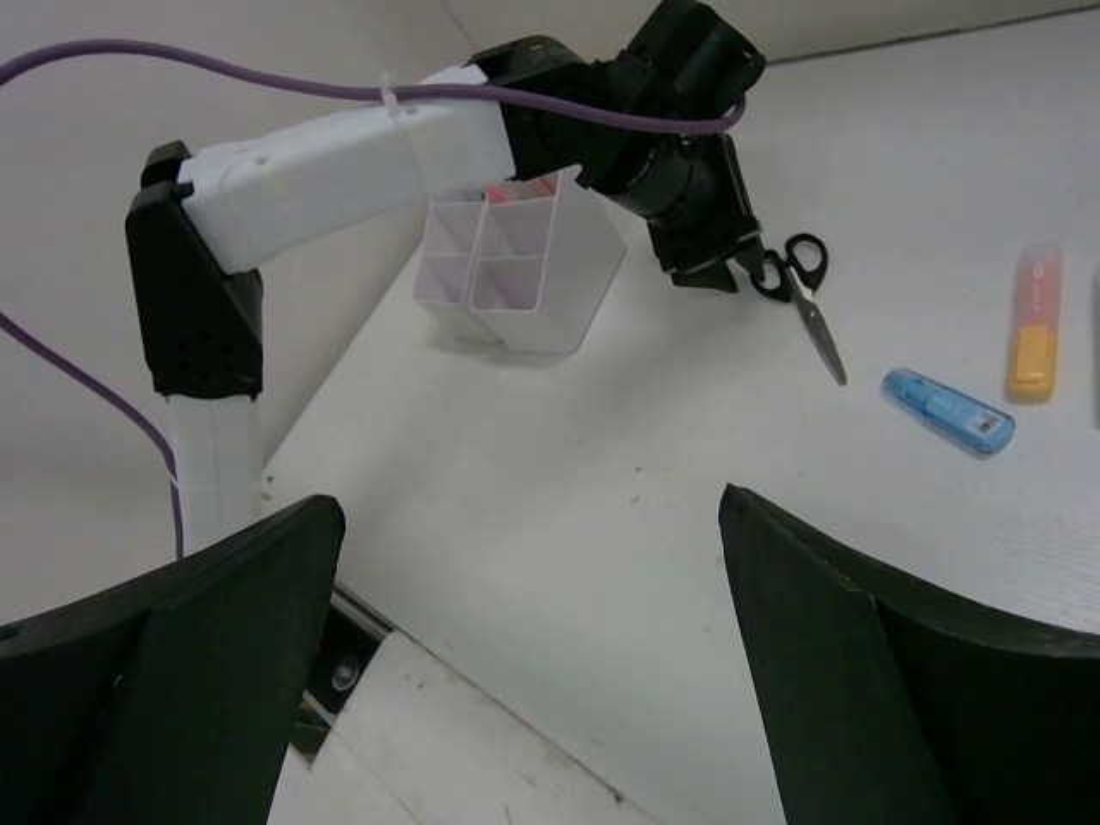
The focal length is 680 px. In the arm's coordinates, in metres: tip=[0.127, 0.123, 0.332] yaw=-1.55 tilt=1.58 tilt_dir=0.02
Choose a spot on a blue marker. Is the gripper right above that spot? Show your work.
Blue marker: at (959, 416)
Where the gripper would land: (863, 784)
Error right in the image ≈ 0.117 m
Error up in the image ≈ 0.187 m
Image right, in the arm's axes = (cos(yaw), sin(yaw)) = (cos(-1.55), sin(-1.55)) = (0.021, -1.000)
Image up, in the arm's axes = (-sin(yaw), cos(yaw)) = (1.000, 0.021)
Move = error right · image right + error up · image up = 0.117 · (0.021, -1.000) + 0.187 · (1.000, 0.021) = (0.189, -0.113) m
Goal = tip + move = (0.127, 0.123) + (0.189, -0.113) = (0.316, 0.010) m
Distance to move = √(0.189² + (-0.113)²) = 0.220 m
Lined up (within 0.02 m)? 0.220 ≥ 0.02, so no
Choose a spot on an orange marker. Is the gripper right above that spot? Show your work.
Orange marker: at (1033, 368)
Where the gripper would land: (863, 784)
Error right in the image ≈ 0.164 m
Error up in the image ≈ 0.201 m
Image right, in the arm's axes = (cos(yaw), sin(yaw)) = (cos(-1.55), sin(-1.55)) = (0.021, -1.000)
Image up, in the arm's axes = (-sin(yaw), cos(yaw)) = (1.000, 0.021)
Move = error right · image right + error up · image up = 0.164 · (0.021, -1.000) + 0.201 · (1.000, 0.021) = (0.204, -0.160) m
Goal = tip + move = (0.127, 0.123) + (0.204, -0.160) = (0.331, -0.037) m
Distance to move = √(0.204² + (-0.160)²) = 0.259 m
Lined up (within 0.02 m)? 0.259 ≥ 0.02, so no
